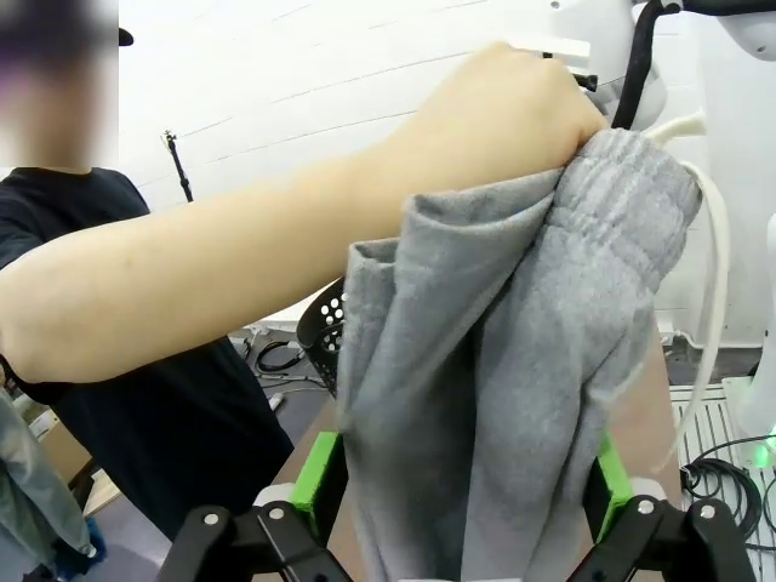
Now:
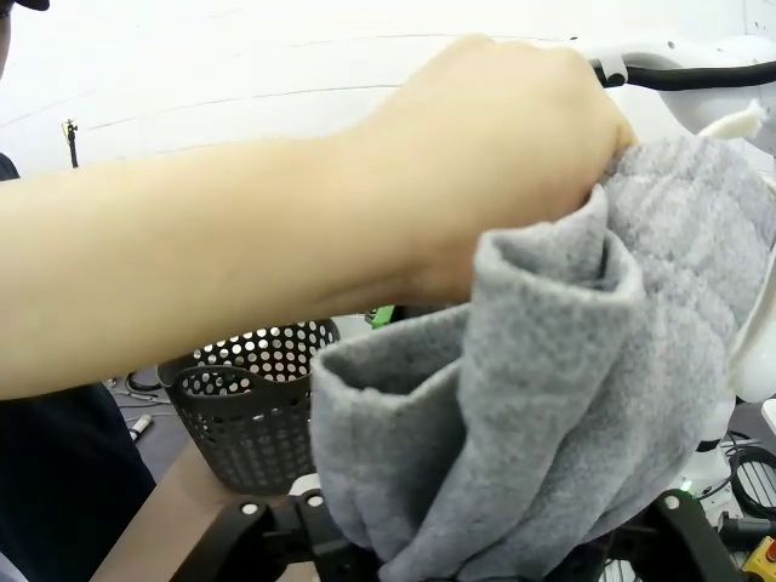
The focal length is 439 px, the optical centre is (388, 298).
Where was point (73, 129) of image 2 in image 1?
[172, 138]
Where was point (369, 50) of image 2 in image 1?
[444, 21]
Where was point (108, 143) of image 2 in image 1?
[209, 146]
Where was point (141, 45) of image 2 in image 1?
[222, 51]
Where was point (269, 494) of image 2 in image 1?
hidden
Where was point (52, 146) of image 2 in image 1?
[153, 157]
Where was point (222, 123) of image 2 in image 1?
[317, 110]
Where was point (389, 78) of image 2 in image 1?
[469, 44]
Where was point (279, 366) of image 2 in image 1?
hidden
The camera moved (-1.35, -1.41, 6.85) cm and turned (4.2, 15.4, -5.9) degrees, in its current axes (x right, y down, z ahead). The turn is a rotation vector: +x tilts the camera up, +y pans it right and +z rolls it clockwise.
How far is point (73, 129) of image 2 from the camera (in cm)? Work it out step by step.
Same point in image 1: (172, 138)
Lens distortion: too large to triangulate
Depth by eye ≈ 135.4 cm
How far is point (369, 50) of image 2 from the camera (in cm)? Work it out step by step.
Same point in image 1: (444, 21)
Lens distortion: too large to triangulate
Depth by eye ≈ 151.0 cm
